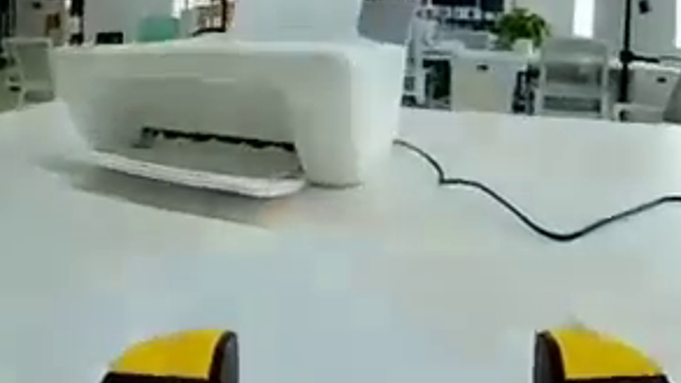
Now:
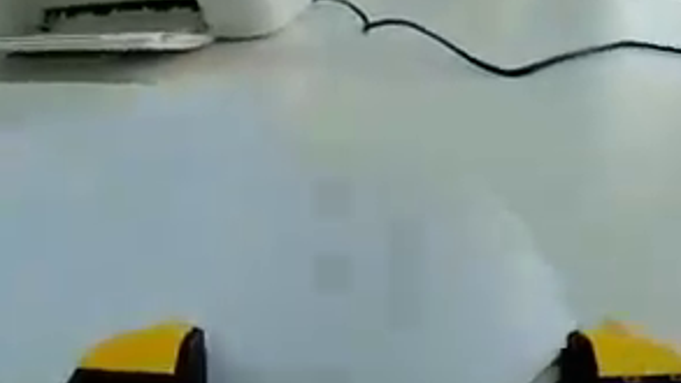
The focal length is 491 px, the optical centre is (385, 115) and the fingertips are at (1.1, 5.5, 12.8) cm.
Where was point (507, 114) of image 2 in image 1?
[560, 281]
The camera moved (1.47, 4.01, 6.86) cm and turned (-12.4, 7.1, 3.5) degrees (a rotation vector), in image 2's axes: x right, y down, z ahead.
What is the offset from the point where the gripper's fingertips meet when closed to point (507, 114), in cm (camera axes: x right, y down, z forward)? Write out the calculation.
Same point in image 1: (560, 281)
Lens distortion: too large to triangulate
Depth ≈ 27.9 cm
Right of the camera ≈ 7.1 cm
Down from the camera ≈ 0.0 cm
Offset = (right, down, depth) - fingertips = (7.1, 0.0, 27.9) - (1.1, 5.5, 12.8) = (6.0, -5.5, 15.1) cm
Would the fingertips close on that exact spot? no
